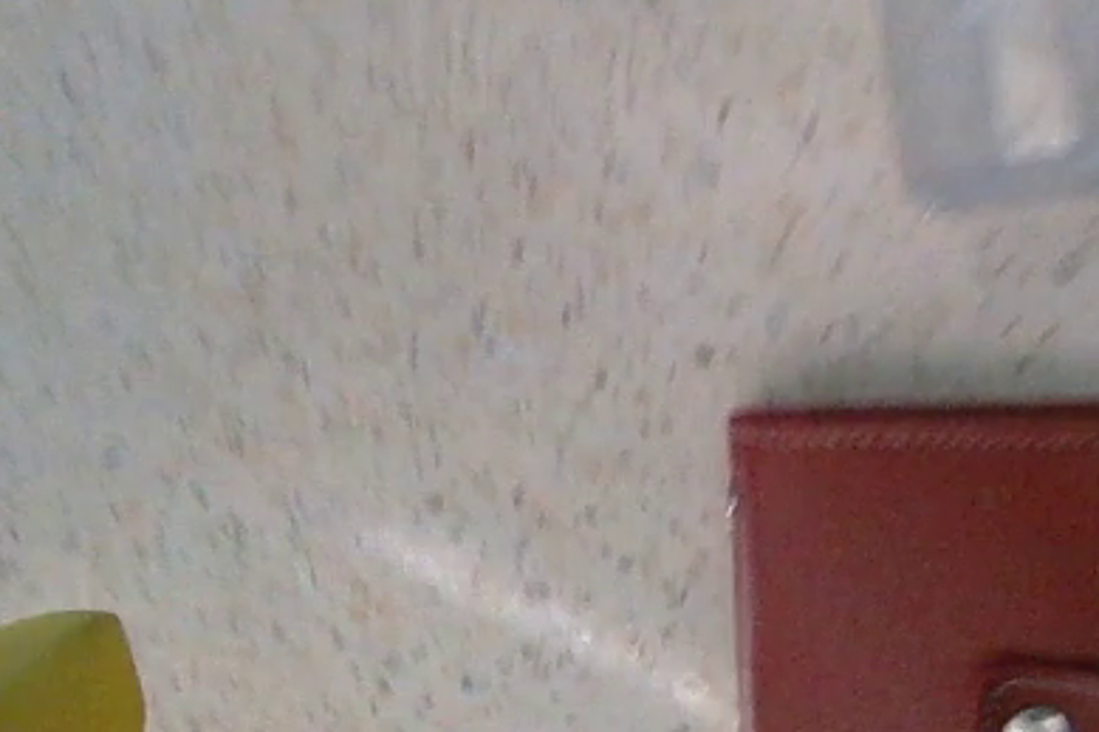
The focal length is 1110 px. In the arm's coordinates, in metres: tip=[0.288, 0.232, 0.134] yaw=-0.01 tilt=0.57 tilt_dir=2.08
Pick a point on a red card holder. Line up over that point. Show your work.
Red card holder: pixel (959, 671)
Where the gripper would land: (862, 467)
Error right in the image ≈ 0.016 m
Error up in the image ≈ -0.035 m
Image right, in the arm's axes = (cos(yaw), sin(yaw)) = (cos(-0.01), sin(-0.01)) = (1.000, -0.010)
Image up, in the arm's axes = (-sin(yaw), cos(yaw)) = (0.010, 1.000)
Move = error right × image right + error up × image up = 0.016 × (1.000, -0.010) + (-0.035) × (0.010, 1.000) = (0.016, -0.035) m
Target = tip + move = (0.288, 0.232) + (0.016, -0.035) = (0.304, 0.197) m
Distance to move = √(0.016² + (-0.035)²) = 0.038 m
Lined up already (within 0.02 m)? 0.038 ≥ 0.02, so no
